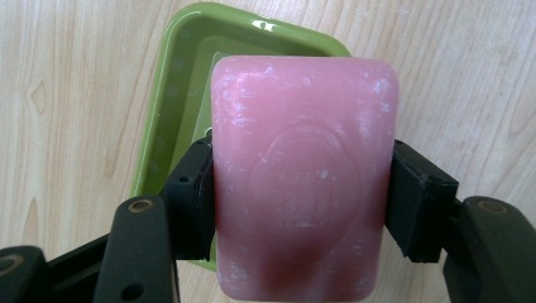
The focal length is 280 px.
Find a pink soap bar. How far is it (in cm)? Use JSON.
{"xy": [304, 109], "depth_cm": 7.0}
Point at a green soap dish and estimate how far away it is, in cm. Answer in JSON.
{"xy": [213, 32], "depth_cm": 13.6}
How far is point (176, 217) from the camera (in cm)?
7.2
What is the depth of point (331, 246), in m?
0.080
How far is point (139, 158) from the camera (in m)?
0.143
